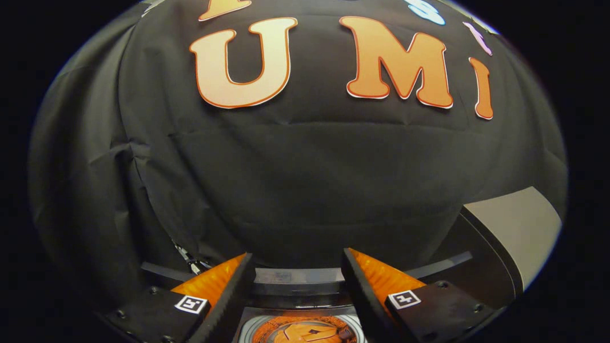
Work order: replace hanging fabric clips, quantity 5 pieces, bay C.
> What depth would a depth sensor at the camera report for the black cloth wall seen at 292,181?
21.8 in.
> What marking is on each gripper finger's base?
Each one has a small black and white square marker.
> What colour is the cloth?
The cloth is black.
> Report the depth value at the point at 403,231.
25.0 in.
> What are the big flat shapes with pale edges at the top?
They are cut-out capital letters.
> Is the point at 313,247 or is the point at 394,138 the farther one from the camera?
The point at 313,247.
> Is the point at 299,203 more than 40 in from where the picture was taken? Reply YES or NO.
NO.
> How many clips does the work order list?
The work order lists 5 pieces.
